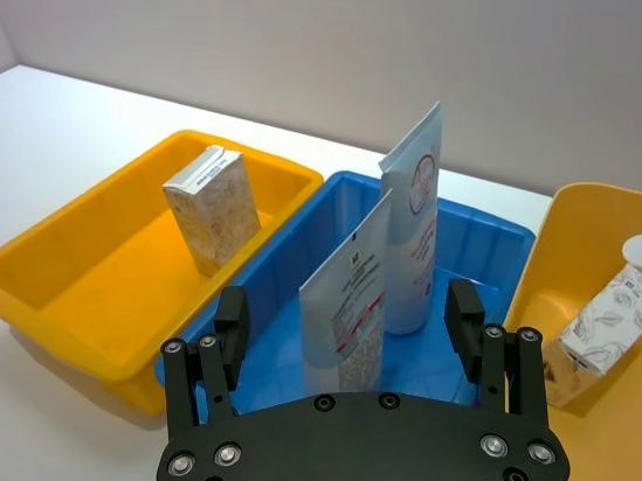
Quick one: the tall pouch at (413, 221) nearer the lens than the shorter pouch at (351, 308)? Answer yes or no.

no

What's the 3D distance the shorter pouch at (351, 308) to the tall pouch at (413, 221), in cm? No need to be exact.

~9 cm

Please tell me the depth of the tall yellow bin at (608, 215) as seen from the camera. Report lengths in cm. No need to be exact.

~32 cm

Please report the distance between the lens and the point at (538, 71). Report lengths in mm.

~420 mm

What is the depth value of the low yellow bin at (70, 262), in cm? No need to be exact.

~42 cm

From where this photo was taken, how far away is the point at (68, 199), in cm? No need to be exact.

~53 cm

